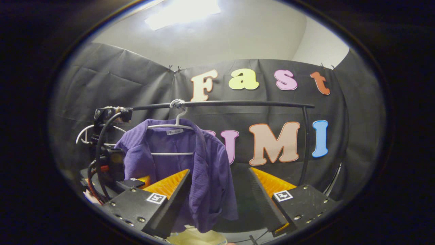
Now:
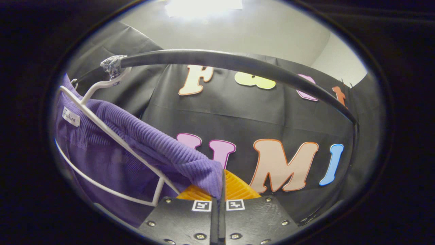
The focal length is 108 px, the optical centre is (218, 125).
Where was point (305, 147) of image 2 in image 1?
[287, 126]
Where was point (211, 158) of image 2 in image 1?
[224, 143]
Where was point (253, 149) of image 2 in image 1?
[249, 132]
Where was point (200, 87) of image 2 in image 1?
[206, 96]
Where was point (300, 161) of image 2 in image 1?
[286, 137]
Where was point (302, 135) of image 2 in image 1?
[285, 118]
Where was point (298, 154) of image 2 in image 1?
[283, 131]
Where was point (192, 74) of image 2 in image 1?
[196, 86]
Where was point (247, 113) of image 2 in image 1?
[242, 110]
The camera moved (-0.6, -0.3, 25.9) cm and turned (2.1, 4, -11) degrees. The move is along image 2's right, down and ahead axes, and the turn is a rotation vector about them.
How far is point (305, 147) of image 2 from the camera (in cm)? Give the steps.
Match in image 1: (287, 126)
Lens distortion: too large to triangulate
Depth ≈ 37.9 cm
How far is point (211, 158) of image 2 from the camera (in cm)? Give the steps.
Match in image 1: (224, 143)
Lens distortion: too large to triangulate
Depth ≈ 47.1 cm
